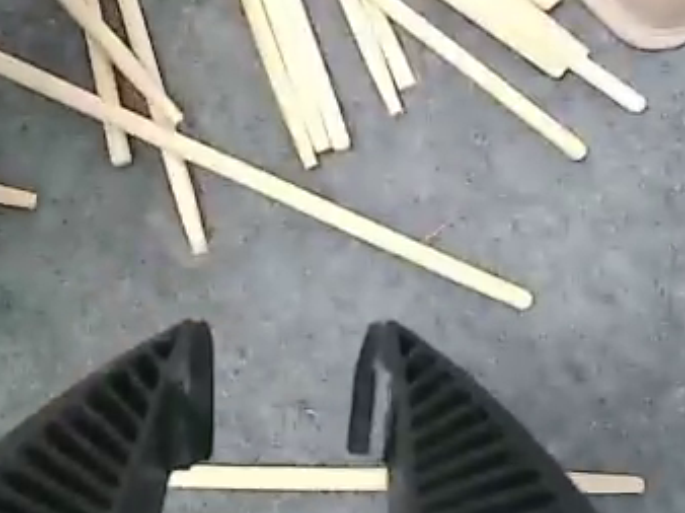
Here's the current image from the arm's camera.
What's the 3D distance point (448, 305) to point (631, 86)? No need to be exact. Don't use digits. Nine centimetres
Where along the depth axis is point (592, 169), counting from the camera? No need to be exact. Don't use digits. Twenty-seven centimetres
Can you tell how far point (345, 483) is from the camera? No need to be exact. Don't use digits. Twenty-four centimetres
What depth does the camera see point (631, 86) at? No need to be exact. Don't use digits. Twenty-eight centimetres
